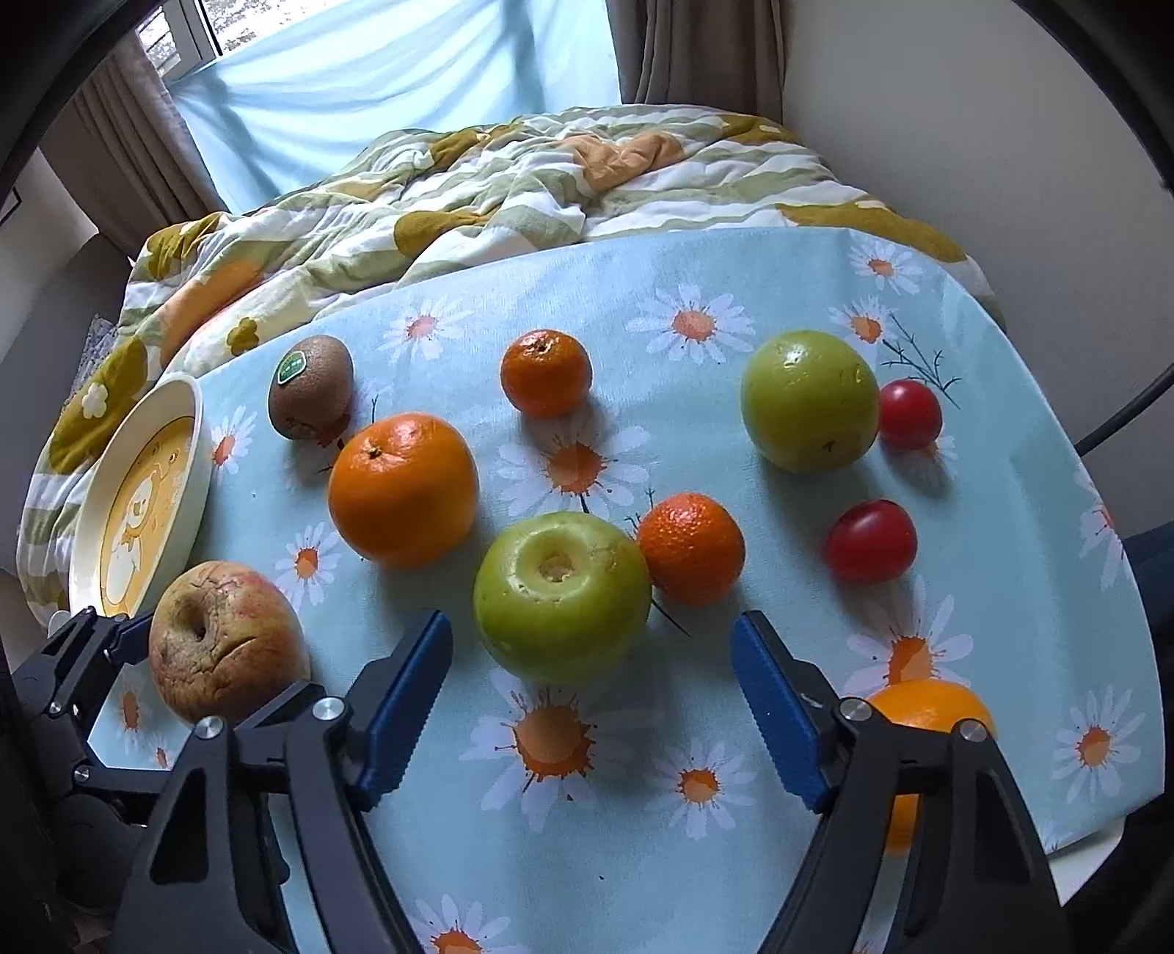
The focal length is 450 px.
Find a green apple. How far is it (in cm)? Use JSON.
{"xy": [562, 595], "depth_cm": 11.0}
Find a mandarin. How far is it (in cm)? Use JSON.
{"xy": [690, 547], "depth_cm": 12.6}
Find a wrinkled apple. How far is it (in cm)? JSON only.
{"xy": [221, 639], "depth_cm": 10.5}
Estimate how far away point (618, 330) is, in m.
0.208
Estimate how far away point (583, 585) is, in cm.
11.1
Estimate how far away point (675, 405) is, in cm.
18.5
